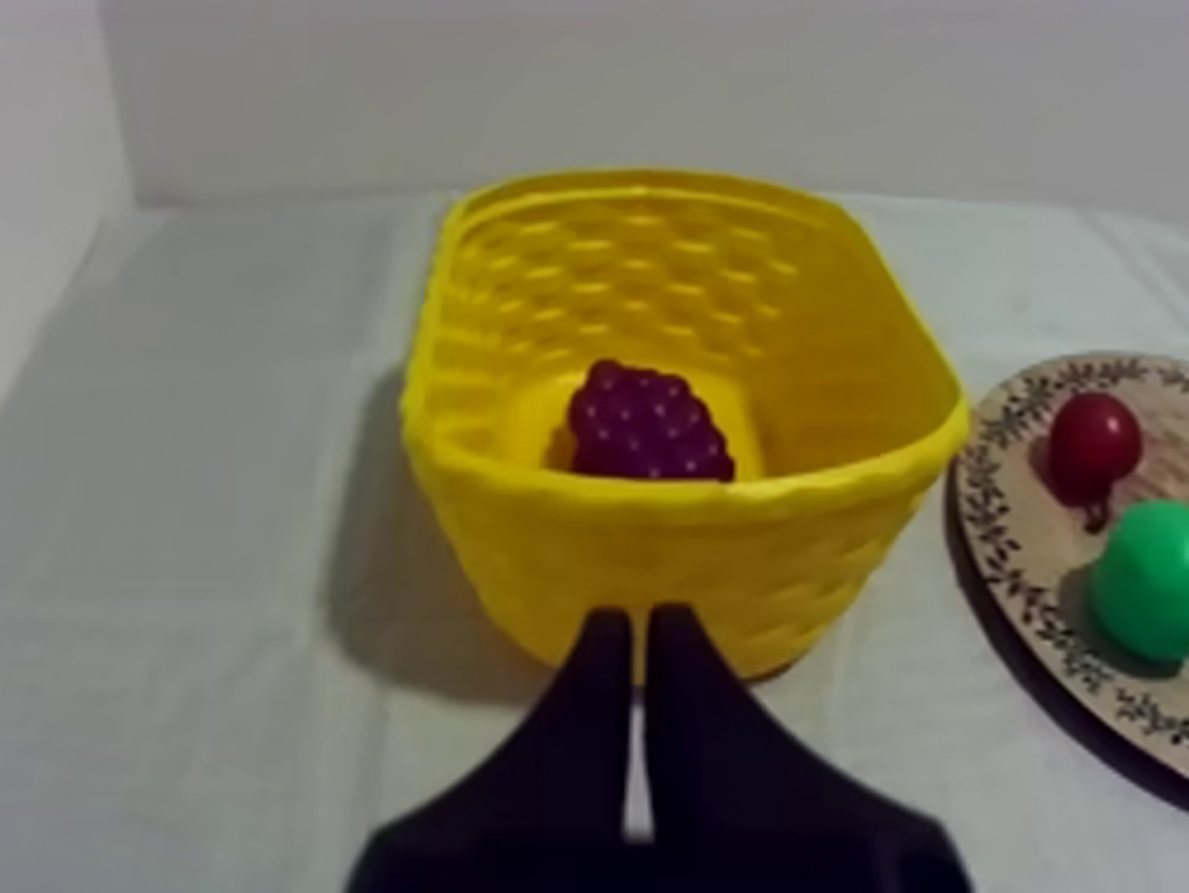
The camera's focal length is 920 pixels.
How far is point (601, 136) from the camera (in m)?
0.660
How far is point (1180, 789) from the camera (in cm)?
29.7
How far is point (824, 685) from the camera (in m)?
0.344
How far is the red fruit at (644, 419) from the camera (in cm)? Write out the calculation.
Actual size ≈ 6.1 cm
Edge pixels: (568, 417), (710, 421)
Size in pixels = sqrt((710 - 568)^2 + (421 - 417)^2) = 142 px
Distance from the camera = focal length * actual size / size in pixels = 920 * 6.1 / 142 = 39.5 cm
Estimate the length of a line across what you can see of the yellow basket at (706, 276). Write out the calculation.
Actual size ≈ 18.1 cm
Edge pixels: (401, 405), (963, 439)
Size in pixels = sqrt((963 - 401)^2 + (439 - 405)^2) = 563 px
